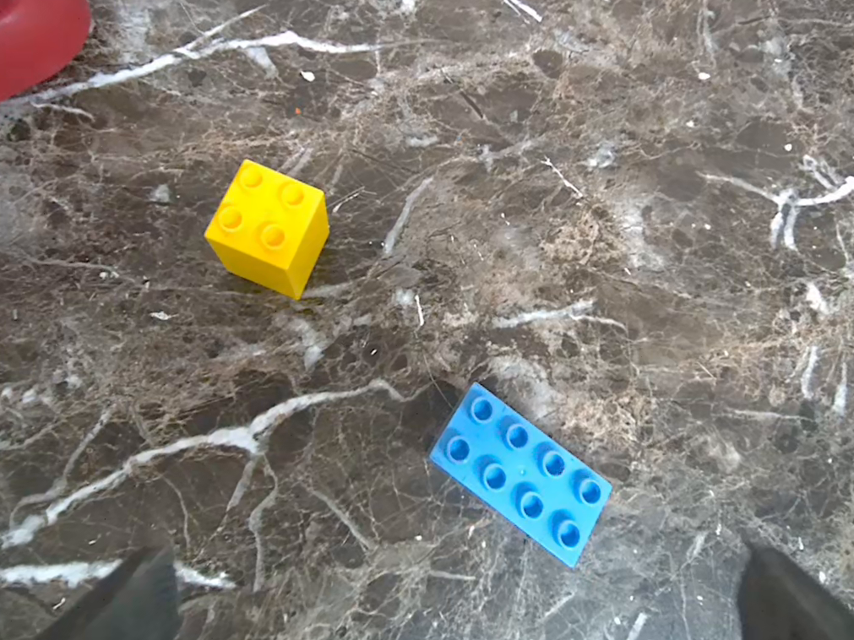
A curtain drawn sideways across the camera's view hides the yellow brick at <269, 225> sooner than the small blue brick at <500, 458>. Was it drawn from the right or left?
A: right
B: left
B
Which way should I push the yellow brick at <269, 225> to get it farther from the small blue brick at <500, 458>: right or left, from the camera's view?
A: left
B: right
A
